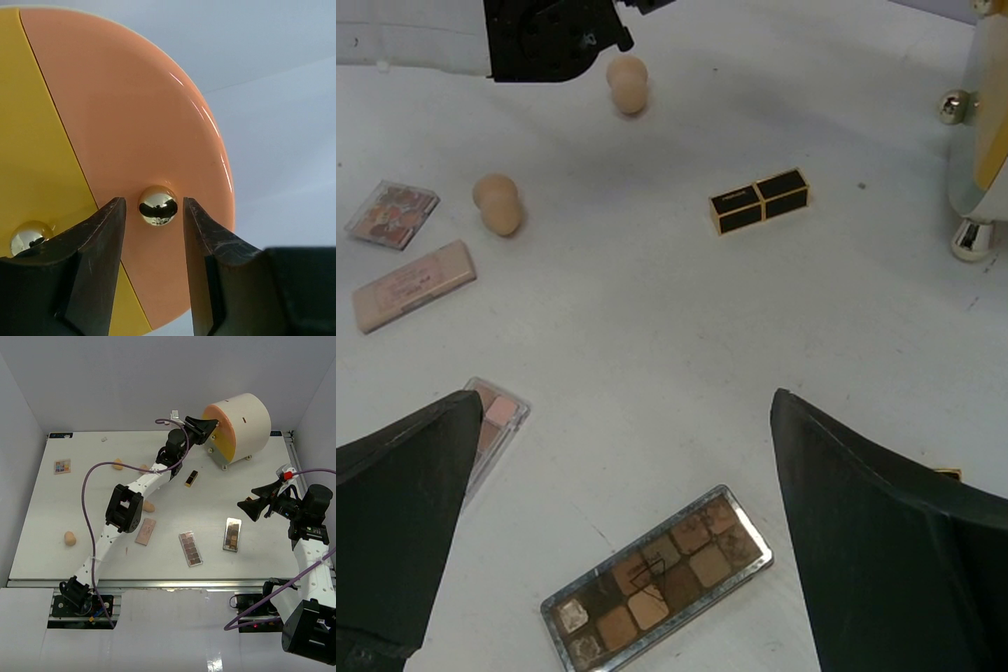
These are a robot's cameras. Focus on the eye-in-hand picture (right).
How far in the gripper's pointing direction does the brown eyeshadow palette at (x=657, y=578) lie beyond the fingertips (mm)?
12 mm
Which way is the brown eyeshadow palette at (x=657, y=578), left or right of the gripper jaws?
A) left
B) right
B) right
